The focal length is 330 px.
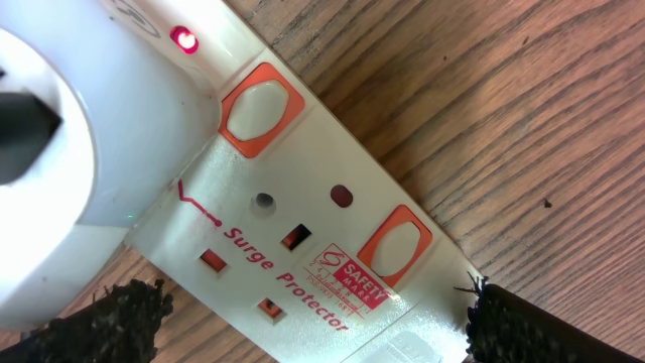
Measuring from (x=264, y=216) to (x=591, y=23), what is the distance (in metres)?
0.115

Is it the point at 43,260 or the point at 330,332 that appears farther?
the point at 330,332

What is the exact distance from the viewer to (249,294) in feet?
0.313

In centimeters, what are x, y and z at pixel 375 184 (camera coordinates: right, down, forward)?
(1.5, 0.1, 9.1)

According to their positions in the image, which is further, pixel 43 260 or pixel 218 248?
pixel 218 248

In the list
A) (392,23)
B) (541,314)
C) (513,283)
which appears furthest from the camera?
(513,283)

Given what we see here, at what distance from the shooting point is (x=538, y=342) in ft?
0.226

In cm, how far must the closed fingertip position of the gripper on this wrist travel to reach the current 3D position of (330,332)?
1.2

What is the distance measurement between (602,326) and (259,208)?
14.9 cm

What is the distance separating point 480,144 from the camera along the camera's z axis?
110mm

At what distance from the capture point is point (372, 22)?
0.098 metres

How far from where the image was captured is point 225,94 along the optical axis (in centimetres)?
7.9

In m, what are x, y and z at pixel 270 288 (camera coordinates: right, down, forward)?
(-0.014, 0.031, 0.094)

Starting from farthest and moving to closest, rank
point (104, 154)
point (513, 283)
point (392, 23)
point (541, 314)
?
1. point (513, 283)
2. point (392, 23)
3. point (541, 314)
4. point (104, 154)

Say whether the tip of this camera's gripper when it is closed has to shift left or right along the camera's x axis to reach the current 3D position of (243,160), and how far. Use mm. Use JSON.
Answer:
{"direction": "left", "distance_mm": 19}

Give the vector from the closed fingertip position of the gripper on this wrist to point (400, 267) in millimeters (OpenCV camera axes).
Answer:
(24, -9, 0)

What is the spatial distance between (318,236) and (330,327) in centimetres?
3.0

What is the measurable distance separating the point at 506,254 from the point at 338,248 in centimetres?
7.3

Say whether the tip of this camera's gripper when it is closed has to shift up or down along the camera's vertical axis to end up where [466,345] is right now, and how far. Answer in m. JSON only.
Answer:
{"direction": "down", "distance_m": 0.018}

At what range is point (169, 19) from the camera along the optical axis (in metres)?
0.074

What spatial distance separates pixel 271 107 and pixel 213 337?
10.0cm

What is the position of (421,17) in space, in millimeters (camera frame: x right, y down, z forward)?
(31, -49, 98)

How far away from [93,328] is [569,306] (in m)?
0.161

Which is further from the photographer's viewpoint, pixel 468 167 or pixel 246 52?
pixel 468 167

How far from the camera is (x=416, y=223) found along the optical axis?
9.5 centimetres

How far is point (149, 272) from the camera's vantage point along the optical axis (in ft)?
0.400

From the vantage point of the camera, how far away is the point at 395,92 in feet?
0.342
